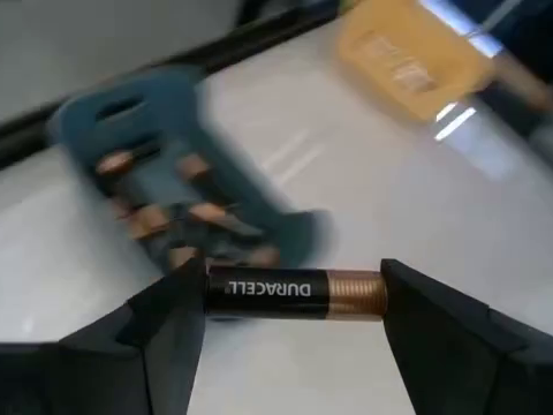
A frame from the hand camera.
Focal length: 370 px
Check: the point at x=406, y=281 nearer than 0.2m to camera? yes
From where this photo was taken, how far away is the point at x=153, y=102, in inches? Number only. 9.5
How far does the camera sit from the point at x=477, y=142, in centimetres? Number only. 46.5
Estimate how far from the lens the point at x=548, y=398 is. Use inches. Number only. 2.0
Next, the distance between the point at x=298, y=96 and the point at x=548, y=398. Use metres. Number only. 0.348
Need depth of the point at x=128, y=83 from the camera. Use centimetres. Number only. 22.1
